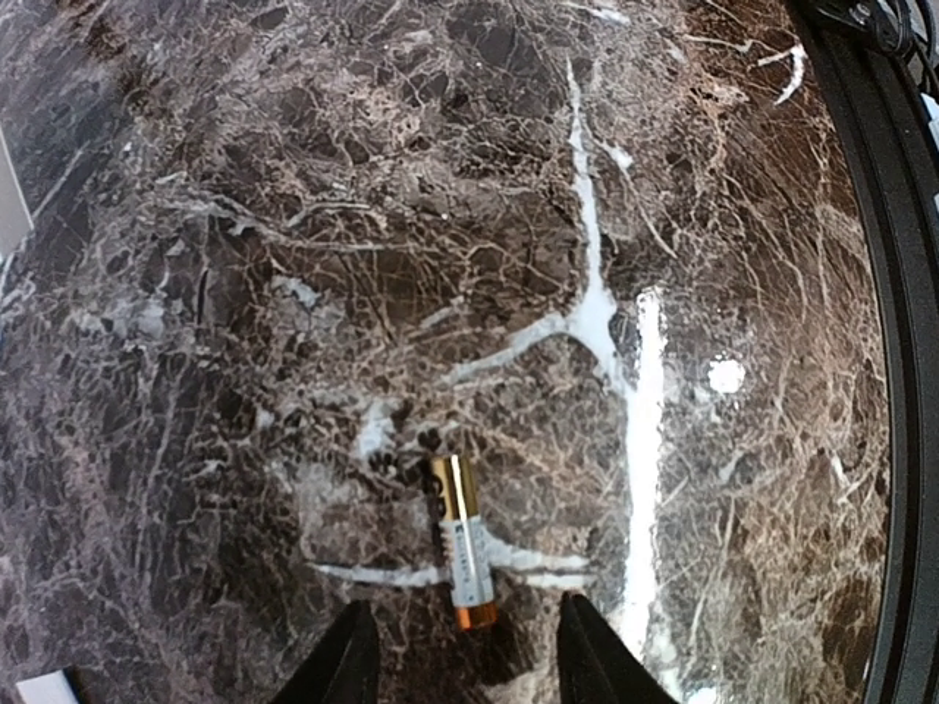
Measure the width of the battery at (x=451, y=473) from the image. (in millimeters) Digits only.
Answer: 11
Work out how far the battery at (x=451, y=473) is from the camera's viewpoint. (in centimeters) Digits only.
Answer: 12.2
